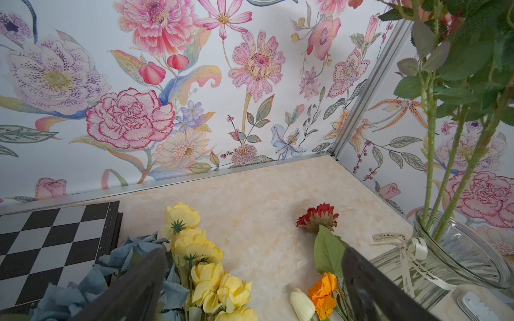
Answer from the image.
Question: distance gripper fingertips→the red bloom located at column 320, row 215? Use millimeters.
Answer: 355 millimeters.

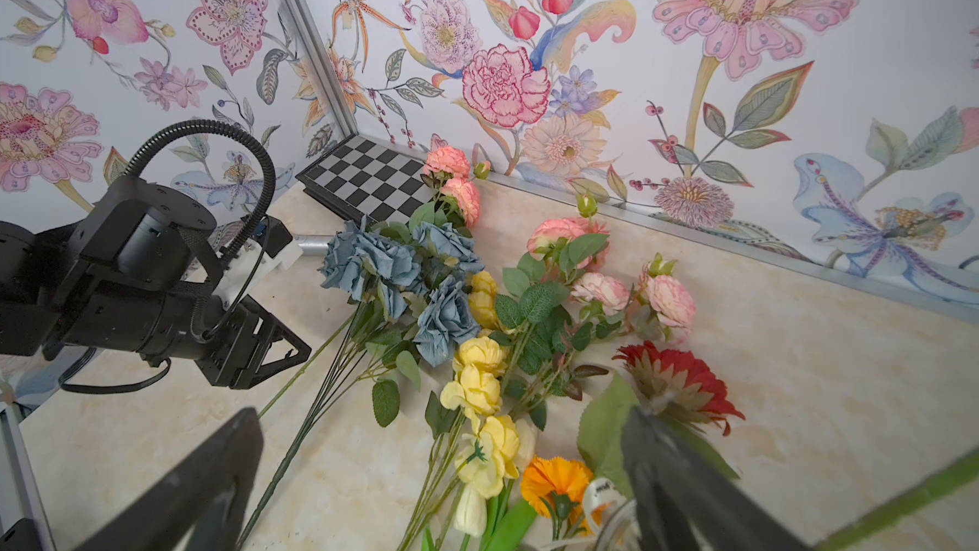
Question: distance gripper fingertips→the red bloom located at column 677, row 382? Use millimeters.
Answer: 336 millimeters.

